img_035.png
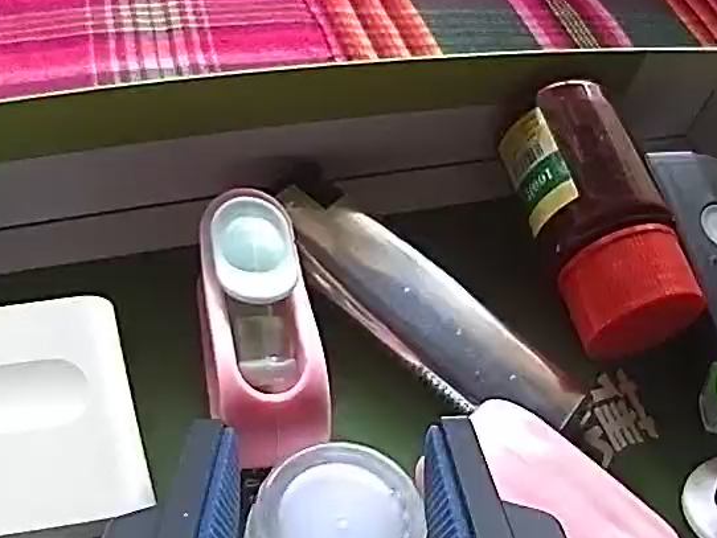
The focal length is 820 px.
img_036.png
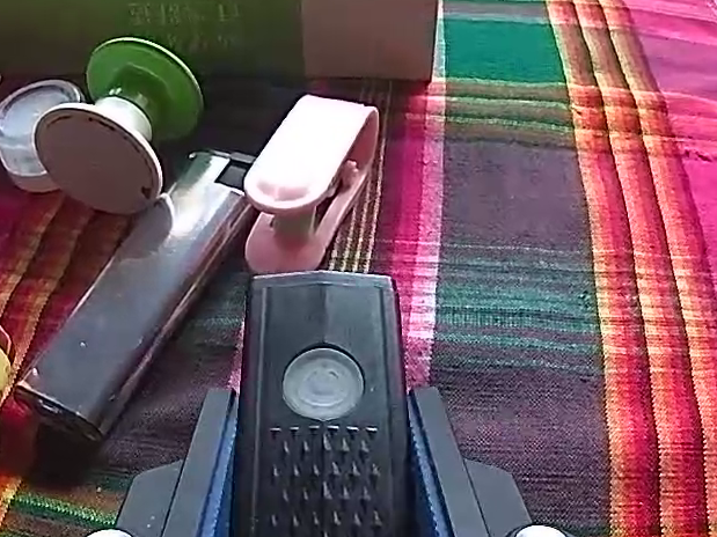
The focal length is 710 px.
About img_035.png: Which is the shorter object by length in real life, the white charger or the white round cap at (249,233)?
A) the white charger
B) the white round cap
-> B) the white round cap
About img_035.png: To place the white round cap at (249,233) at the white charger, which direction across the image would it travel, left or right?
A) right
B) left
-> B) left
